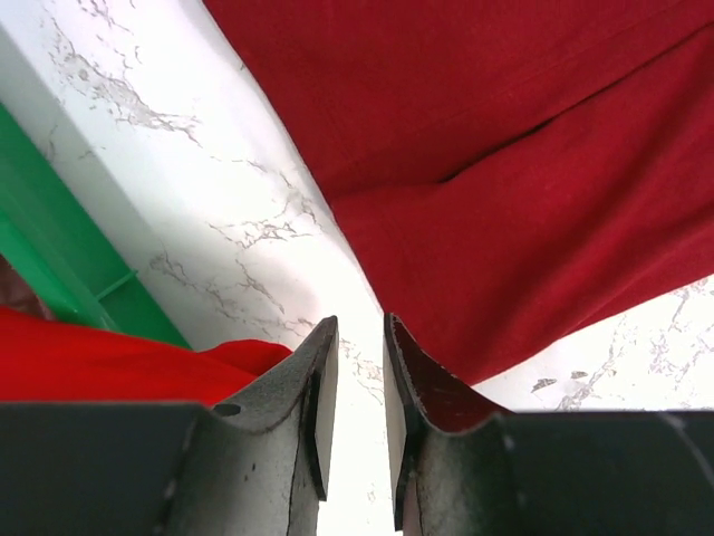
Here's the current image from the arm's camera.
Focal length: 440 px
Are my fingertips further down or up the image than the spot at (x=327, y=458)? Up
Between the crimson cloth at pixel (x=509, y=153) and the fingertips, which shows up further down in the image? The fingertips
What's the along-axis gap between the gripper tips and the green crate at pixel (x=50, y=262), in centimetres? 2.6 centimetres
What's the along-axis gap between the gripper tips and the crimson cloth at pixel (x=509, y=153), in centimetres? 8.4 centimetres
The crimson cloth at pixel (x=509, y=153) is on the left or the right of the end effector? Right
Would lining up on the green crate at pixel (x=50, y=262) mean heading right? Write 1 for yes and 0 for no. 0
